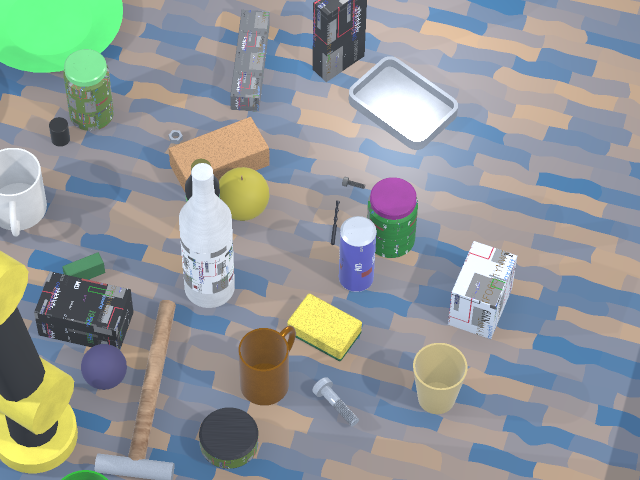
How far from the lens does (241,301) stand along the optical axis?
3.16 metres

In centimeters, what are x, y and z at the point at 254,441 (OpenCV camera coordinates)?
(-9.3, 28.7, 299.0)

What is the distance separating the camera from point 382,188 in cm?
312.8

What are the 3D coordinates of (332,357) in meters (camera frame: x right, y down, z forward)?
(0.018, 0.174, 3.104)

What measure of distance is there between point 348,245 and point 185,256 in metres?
0.24

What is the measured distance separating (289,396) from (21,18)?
0.83 metres

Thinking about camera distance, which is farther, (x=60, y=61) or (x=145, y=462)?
(x=60, y=61)

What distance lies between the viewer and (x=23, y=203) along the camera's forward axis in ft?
10.40

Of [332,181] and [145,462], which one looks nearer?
[145,462]

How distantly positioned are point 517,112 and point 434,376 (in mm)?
518

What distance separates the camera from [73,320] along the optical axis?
10.034 ft

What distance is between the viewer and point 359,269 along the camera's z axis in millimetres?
3112

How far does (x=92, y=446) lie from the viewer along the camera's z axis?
3021mm

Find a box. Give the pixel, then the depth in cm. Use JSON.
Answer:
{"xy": [338, 35], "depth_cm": 331.0}

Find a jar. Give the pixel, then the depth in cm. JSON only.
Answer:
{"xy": [393, 216], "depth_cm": 310.6}

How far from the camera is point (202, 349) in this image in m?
3.11

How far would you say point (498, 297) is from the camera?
305.6 cm

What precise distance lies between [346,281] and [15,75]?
2.194 ft
